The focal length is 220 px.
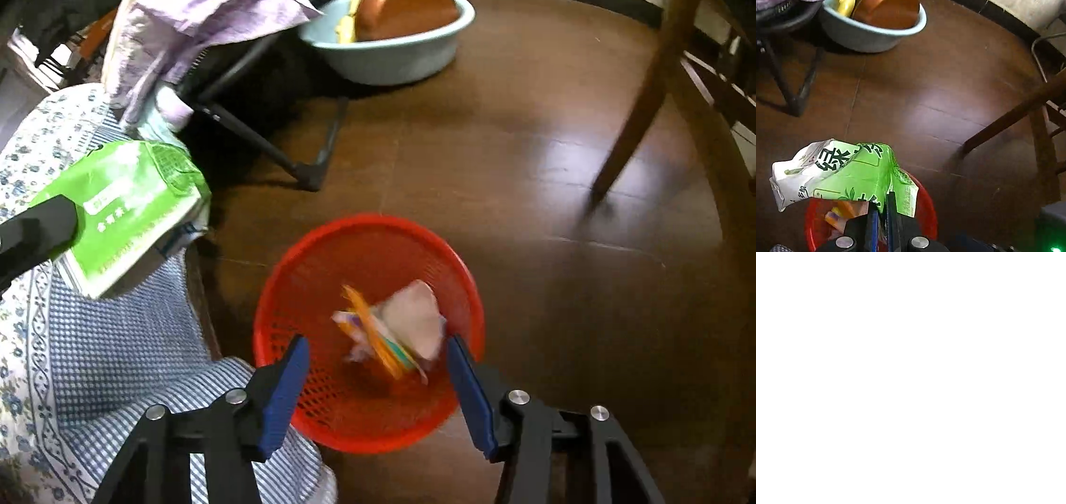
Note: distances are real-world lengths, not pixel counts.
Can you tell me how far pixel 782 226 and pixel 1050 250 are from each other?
490mm

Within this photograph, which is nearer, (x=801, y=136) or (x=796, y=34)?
(x=801, y=136)

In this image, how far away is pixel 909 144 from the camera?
23.79 inches

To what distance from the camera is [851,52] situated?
2.232 ft

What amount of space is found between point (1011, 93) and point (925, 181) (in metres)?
0.66

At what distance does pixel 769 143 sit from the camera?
44.9 centimetres

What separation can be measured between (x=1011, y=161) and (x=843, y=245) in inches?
31.02

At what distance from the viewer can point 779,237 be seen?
1.198ft

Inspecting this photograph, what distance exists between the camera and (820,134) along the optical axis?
515mm

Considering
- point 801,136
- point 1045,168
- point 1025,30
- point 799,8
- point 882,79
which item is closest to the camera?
point 799,8

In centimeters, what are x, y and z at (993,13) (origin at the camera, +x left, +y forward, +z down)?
(-56.6, 123.5, -75.3)

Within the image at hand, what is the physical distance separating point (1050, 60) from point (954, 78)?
1219mm

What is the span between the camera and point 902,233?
0.09 metres

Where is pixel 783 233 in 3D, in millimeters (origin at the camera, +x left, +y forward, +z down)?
(277, 374, 234)

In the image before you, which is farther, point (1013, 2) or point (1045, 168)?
point (1013, 2)

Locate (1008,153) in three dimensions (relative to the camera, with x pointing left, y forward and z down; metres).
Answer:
(-0.371, 0.755, 0.095)

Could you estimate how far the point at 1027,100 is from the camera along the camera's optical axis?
0.47 metres

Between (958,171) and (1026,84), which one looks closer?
(958,171)

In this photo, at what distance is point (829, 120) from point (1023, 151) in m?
0.73

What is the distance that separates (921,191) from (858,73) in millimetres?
442

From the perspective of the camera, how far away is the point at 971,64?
91.0cm

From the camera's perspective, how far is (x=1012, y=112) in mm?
514

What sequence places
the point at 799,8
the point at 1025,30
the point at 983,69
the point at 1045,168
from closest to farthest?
the point at 799,8
the point at 1045,168
the point at 983,69
the point at 1025,30
